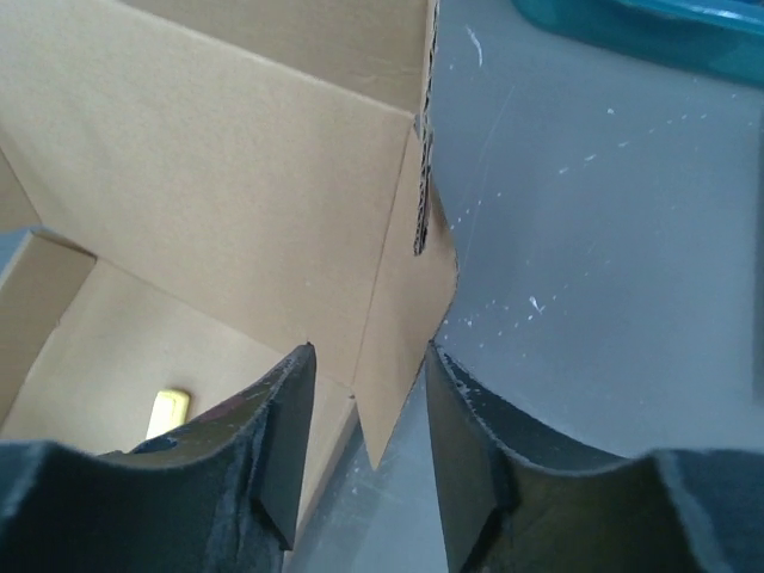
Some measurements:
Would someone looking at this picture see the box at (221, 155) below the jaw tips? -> No.
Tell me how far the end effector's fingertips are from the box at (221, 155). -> The fingertips are 4.6 inches from the box.
